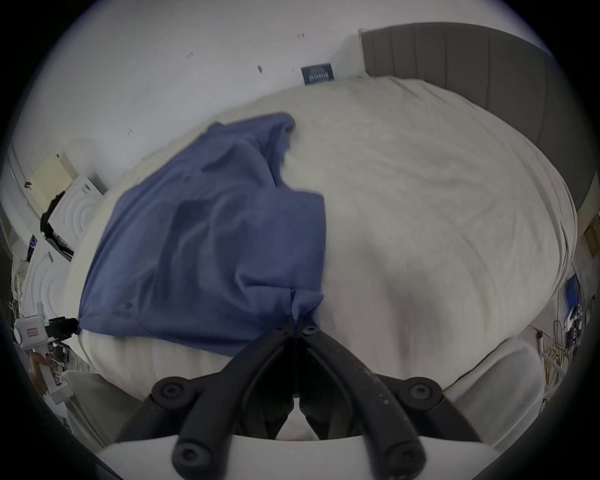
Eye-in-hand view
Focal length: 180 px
> Measure how far the surface at (375, 301) and the surface at (191, 264) are from each other.
A. 10.2 cm B. 17.1 cm C. 28.6 cm
B
> Verify: the surface at (191, 264) has smaller depth from the camera than the surface at (359, 348).
A. No B. Yes
A
> Would you say the surface at (326, 260) or the surface at (318, 142) is farther from the camera?
A. the surface at (318, 142) B. the surface at (326, 260)
A
> Could you estimate how far the surface at (222, 264) is from the camera?
A. 14.6 cm B. 6.9 cm
A
> What's the depth to the surface at (375, 301)?
A. 11.1 cm B. 7.3 cm C. 3.1 cm D. 4.8 cm
A
> Q: distance between the surface at (359, 348) and the surface at (194, 219)?
A. 3.1 cm B. 22.1 cm C. 5.9 cm D. 11.5 cm
B
> How far back from the lens is the surface at (194, 219)?
A. 12.9 cm B. 19.7 cm
B
> Please give distance of the surface at (318, 142) from the surface at (326, 260).
A. 19.1 cm B. 10.8 cm
A
